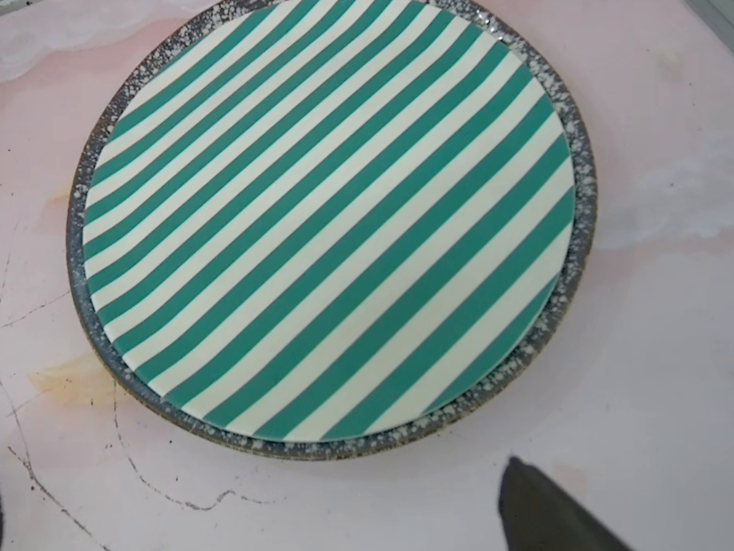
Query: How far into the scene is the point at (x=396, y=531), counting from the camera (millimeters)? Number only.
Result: 239
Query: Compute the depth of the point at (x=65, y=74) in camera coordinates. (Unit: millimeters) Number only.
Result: 352
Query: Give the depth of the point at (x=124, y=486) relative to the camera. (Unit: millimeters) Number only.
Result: 247
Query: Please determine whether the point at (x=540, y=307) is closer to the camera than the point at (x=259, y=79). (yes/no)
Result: Yes
